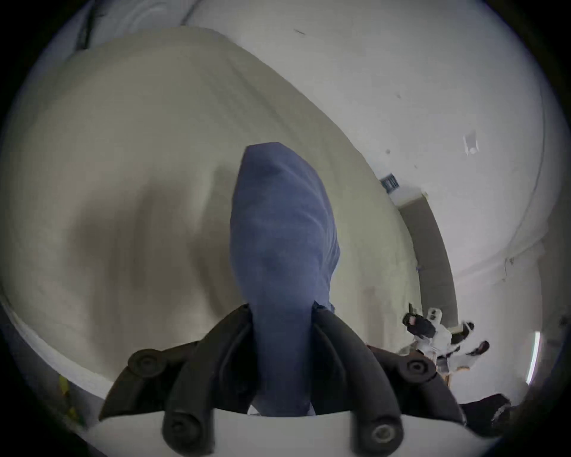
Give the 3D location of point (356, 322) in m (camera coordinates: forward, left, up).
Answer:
(0.300, -0.148, -0.194)

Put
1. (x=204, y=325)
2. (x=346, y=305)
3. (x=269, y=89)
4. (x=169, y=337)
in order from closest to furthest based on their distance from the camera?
(x=169, y=337) < (x=204, y=325) < (x=346, y=305) < (x=269, y=89)

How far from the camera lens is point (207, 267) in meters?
0.150

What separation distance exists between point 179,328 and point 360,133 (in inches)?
49.68

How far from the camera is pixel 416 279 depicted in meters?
0.903

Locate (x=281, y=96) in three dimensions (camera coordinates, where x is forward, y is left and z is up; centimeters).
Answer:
(48.6, 1.4, 47.8)

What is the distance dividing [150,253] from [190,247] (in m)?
0.040

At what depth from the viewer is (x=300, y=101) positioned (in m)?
0.615

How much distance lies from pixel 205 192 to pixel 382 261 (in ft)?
1.843

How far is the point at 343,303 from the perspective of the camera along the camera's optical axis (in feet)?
0.945

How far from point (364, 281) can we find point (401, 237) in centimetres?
76.7

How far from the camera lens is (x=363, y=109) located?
31.82 inches

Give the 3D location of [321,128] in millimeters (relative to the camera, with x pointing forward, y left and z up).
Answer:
(614, -148, 421)

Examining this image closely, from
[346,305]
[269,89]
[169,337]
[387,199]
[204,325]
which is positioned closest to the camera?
[169,337]

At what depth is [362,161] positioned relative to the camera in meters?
0.955

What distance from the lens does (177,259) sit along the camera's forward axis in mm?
131

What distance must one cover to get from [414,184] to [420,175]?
0.103m

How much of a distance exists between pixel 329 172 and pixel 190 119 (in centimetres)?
36.2

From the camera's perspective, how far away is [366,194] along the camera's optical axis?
654mm

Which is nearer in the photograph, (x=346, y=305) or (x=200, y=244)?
(x=200, y=244)

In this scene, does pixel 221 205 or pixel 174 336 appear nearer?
pixel 174 336

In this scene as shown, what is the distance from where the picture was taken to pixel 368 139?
97.1cm

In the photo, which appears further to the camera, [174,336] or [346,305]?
[346,305]
